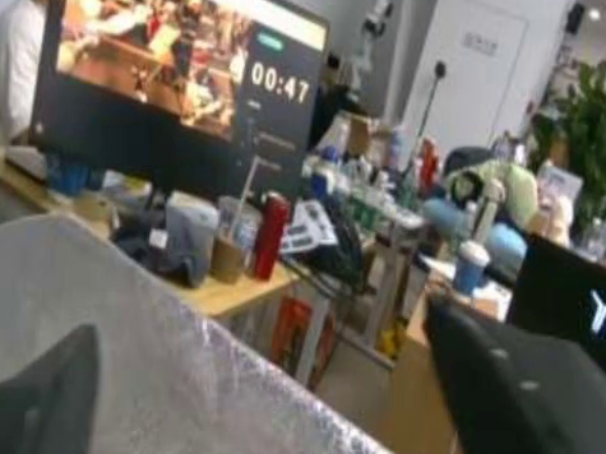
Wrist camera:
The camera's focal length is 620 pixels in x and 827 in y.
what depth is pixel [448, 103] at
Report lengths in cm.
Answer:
roughly 496 cm
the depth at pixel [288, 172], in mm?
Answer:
roughly 1402 mm
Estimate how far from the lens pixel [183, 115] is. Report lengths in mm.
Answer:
roughly 1272 mm
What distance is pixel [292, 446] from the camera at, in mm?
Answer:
roughly 290 mm
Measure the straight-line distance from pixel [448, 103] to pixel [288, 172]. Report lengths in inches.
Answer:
roughly 149 in
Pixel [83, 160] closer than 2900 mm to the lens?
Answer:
yes
